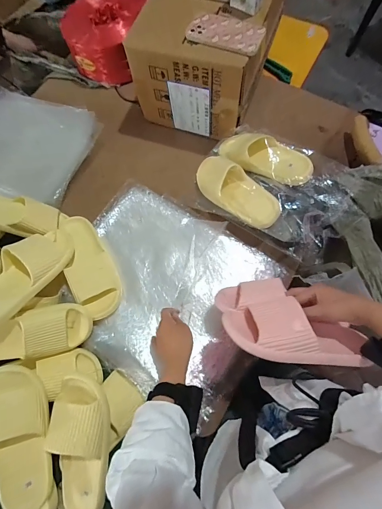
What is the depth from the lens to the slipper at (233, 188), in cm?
69.2
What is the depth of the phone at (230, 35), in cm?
60.3
